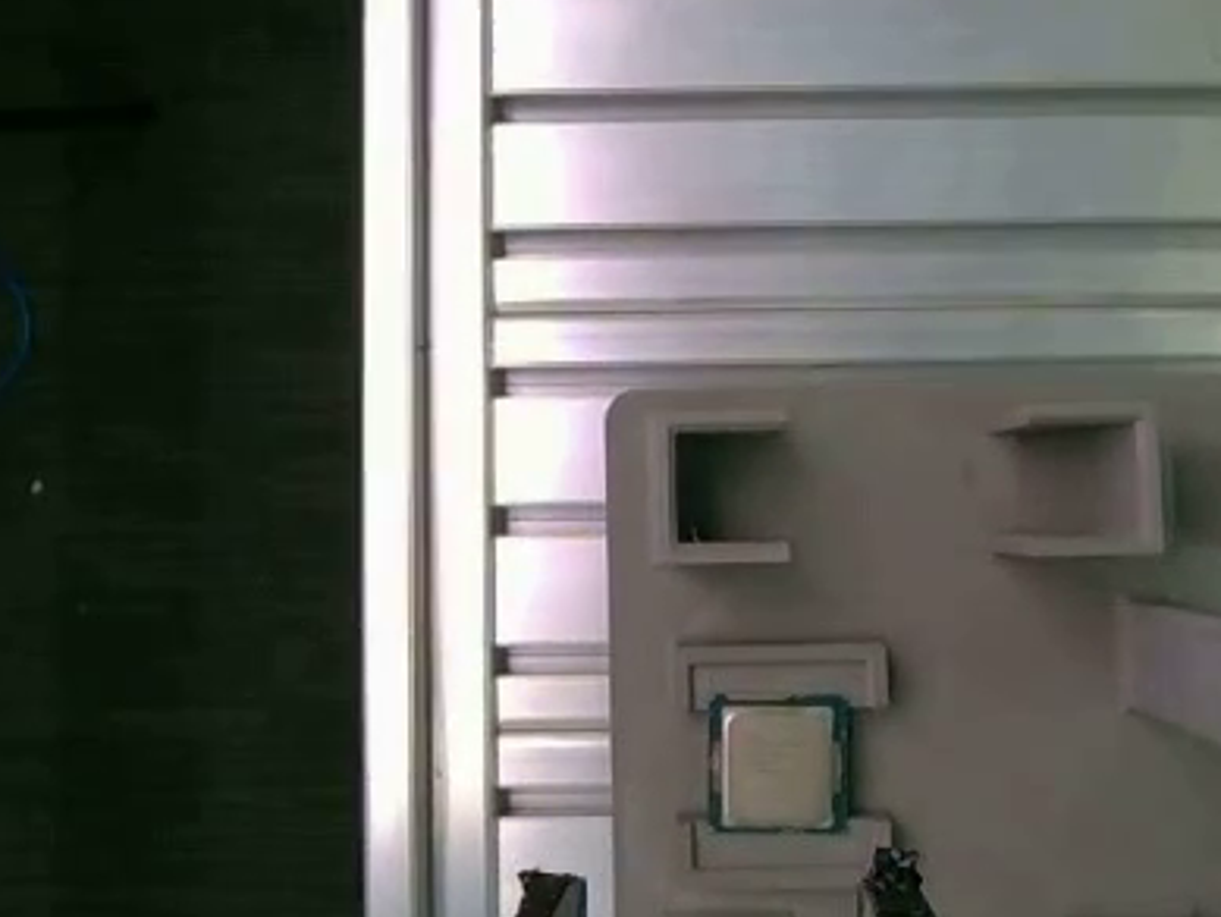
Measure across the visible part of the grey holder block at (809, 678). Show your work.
Physical size ≈ 5.5 cm
Edge pixels: (682, 678), (886, 678)
Apparent size = 886 - 682 = 204 px
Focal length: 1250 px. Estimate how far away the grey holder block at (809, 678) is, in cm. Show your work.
Distance = focal length * physical size / apparent size = 1250 * 5.5 / 204 = 33.7 cm
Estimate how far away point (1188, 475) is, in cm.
34.9
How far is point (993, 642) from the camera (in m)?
0.35
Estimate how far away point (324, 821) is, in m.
1.19
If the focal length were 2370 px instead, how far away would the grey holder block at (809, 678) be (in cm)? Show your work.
Distance = focal length * physical size / apparent size = 2370 * 5.5 / 204 = 63.9 cm
